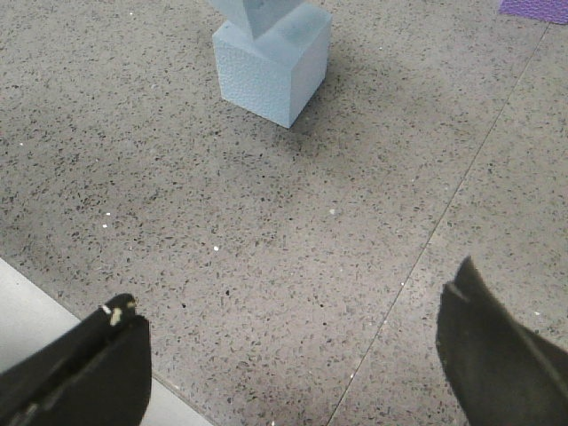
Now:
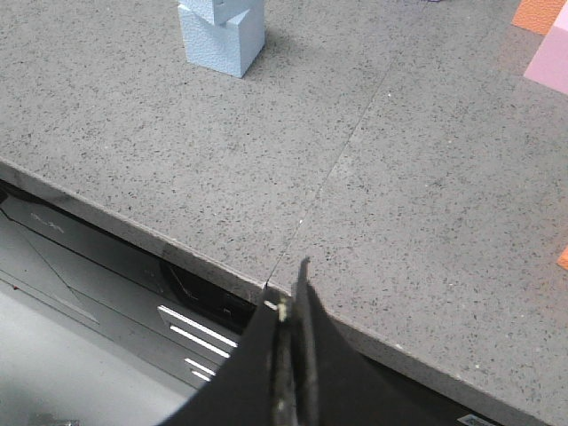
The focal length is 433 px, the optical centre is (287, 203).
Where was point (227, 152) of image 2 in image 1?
[261, 246]
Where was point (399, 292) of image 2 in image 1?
out of view
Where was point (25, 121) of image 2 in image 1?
[10, 176]
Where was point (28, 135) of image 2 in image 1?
[12, 199]
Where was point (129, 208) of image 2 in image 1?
hidden
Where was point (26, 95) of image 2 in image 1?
[16, 137]
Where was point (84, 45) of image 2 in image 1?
[96, 66]
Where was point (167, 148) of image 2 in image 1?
[182, 234]
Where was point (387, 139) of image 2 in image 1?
[483, 245]
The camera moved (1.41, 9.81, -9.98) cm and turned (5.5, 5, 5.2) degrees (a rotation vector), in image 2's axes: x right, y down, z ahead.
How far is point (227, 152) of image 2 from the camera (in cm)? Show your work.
In image 1: (261, 246)
Lens distortion: small
Without the rotation = (261, 246) rotated by (-5.5, -5, -5.2) degrees = (228, 293)
Parallax in y = 293 − 152 = 141 px
Pixels from centre = 293 − 203 = 90 px
Depth = (focal length × move down − pixels from centre × move ahead) / parallax = (433 × 9.81 − 90 × (-9.98)) / 141 = (4247.73 − (-898.2)) / 141 = 5145.93 / 141 = 36.5 cm
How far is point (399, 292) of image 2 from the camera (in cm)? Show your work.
In image 1: out of view, so can't triangulate
Depth by eye ≈ 29.7 cm
